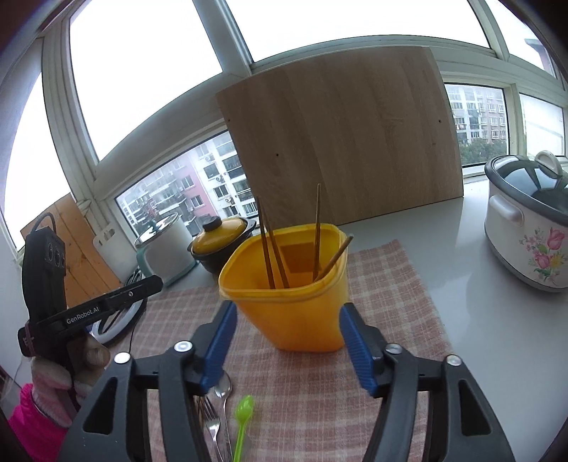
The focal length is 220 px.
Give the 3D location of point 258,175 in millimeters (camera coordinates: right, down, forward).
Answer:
(-64, -171, 496)

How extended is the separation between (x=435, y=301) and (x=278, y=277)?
24.3cm

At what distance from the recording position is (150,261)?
0.51 meters

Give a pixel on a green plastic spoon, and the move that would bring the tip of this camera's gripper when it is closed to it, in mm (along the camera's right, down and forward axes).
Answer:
[243, 419], offset (-52, 174, 74)

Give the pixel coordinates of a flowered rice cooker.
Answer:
[525,231]

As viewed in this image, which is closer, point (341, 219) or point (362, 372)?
point (362, 372)

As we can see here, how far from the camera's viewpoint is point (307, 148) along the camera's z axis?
0.45 meters

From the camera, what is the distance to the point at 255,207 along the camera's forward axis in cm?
68.7

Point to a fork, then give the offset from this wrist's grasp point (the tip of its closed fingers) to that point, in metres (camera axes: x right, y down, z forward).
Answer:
(209, 419), offset (-0.108, 0.205, 0.094)

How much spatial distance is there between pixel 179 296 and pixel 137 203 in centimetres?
46.7

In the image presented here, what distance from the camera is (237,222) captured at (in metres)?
0.52

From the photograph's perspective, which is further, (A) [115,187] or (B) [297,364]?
(A) [115,187]

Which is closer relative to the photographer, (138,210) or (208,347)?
(208,347)

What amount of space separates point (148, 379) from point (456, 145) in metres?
0.65

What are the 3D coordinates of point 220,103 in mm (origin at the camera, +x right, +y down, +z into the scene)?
(-152, -339, 418)

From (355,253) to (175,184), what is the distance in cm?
61.3

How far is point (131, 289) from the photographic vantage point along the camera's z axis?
0.17m

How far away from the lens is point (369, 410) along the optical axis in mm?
183

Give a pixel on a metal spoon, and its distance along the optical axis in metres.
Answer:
(223, 391), 0.258 metres

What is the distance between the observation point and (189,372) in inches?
2.50

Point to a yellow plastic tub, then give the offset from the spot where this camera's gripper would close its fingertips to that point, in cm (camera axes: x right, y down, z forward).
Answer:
[302, 313], offset (1.5, 2.8, 7.8)

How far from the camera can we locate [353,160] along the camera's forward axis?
45.1 cm
